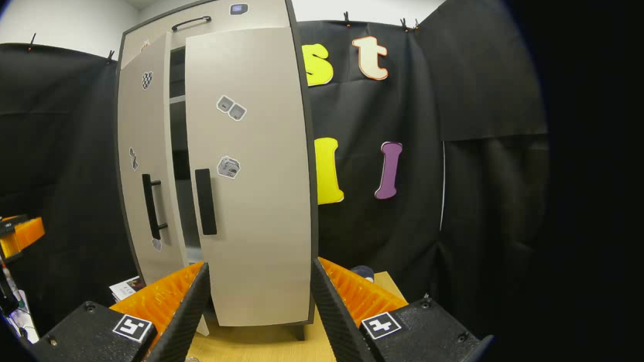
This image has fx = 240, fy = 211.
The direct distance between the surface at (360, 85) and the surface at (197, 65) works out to 0.782 metres.
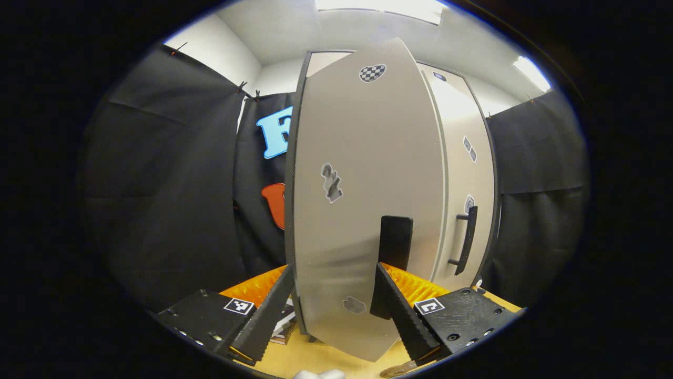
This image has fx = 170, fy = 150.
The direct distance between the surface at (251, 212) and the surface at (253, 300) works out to 0.892 metres.
